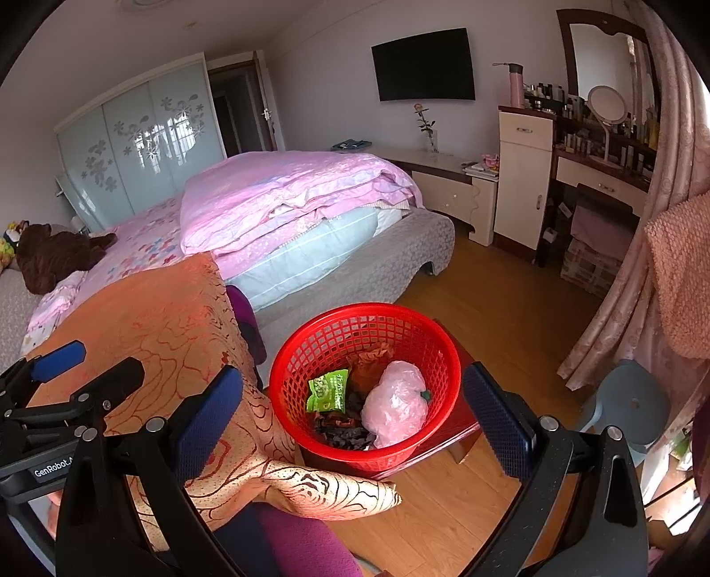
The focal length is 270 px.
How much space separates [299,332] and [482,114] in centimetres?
176.8

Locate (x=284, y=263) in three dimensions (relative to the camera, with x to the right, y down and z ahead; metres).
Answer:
(-0.215, -0.091, 0.844)

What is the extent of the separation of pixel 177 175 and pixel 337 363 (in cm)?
368.2

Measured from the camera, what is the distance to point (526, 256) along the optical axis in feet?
4.075

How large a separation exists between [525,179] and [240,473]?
1424 mm

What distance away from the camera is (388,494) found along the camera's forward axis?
0.298 metres

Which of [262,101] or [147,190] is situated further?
[262,101]

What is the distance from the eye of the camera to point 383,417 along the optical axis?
10.92 inches

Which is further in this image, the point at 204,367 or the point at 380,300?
the point at 380,300

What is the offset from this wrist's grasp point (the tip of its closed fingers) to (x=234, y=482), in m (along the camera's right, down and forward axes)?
(-0.093, 0.111, 0.030)

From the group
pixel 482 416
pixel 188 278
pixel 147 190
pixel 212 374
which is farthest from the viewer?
pixel 147 190

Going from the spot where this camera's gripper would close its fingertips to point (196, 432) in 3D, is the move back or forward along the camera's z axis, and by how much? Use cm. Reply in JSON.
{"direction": "back", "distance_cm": 6.2}

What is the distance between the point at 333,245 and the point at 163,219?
46.58 inches

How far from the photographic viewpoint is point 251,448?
181 millimetres

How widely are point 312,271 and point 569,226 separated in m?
1.306

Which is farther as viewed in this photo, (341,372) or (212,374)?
(341,372)

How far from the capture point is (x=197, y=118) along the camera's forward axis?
8.479 feet

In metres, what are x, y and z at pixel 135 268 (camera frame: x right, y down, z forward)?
(-0.860, -0.093, 0.830)

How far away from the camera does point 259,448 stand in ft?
0.619

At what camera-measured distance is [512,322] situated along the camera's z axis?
0.959 meters

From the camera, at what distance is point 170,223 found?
45.68 inches

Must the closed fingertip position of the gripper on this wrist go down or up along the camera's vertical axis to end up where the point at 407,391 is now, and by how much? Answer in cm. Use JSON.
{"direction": "down", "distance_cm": 7.3}

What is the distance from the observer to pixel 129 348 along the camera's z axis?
277 millimetres

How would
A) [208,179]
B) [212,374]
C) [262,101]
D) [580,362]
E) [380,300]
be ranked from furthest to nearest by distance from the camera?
[262,101]
[208,179]
[380,300]
[580,362]
[212,374]

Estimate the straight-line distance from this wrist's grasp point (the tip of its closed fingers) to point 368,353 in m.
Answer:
0.233

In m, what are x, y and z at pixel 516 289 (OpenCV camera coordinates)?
(0.756, -0.012, 1.102)

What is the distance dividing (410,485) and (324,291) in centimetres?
65.1
